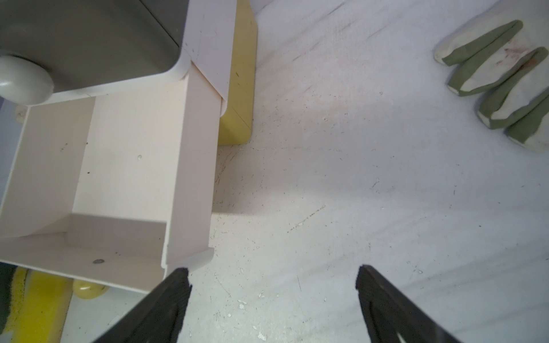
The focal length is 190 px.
**Question:** Sideways, where's the glove near [492, 31] compared to the fingertips? No need to be exact.
**Answer:** Close to 247 millimeters right.

**Question:** Project the fingertip-to-glove near [492, 31] vector onto the approach axis: how long is it? No need to be exact.
**Answer:** Approx. 195 millimeters.

**Question:** What's the remaining forward stroke to the yellow sponge near [46, 332]? No need to be exact.
**Answer:** Close to 81 millimeters.

**Question:** How much should the hand move in the plane at right angles to the fingers to point right at the yellow sponge near [46, 332]? No need to be exact.
**Answer:** I'd say 320 millimeters left and 231 millimeters down.

